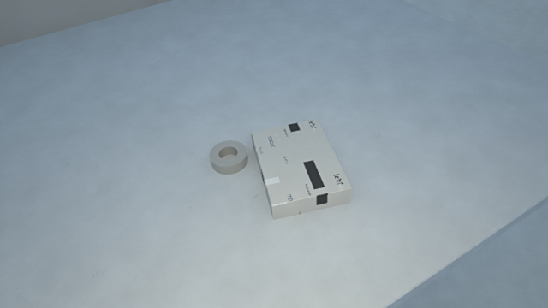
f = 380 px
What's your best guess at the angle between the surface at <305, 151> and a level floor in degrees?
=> 0°
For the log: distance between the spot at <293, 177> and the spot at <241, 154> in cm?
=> 11 centimeters
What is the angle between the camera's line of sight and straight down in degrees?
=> 46°
